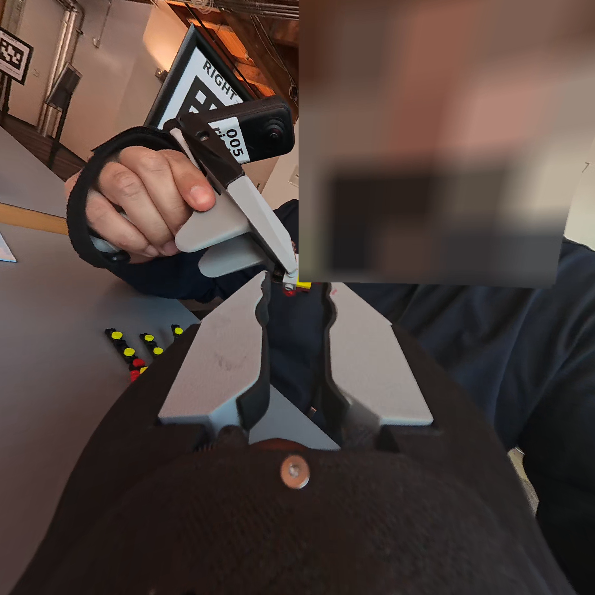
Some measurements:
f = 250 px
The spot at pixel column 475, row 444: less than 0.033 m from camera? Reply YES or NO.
NO
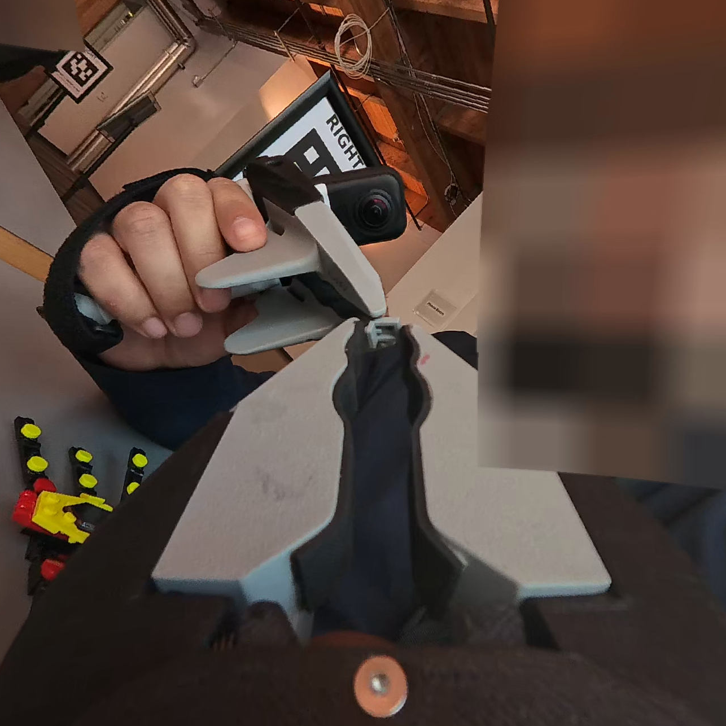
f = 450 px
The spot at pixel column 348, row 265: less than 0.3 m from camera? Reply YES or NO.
YES
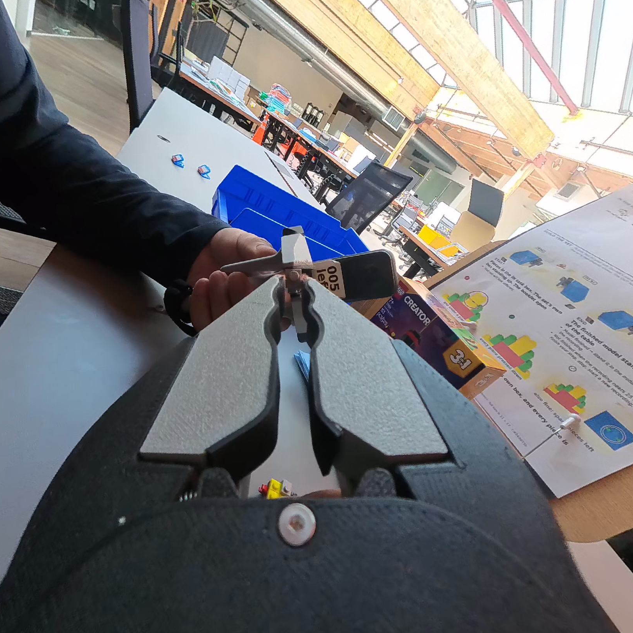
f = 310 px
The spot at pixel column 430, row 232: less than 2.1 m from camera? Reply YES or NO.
NO
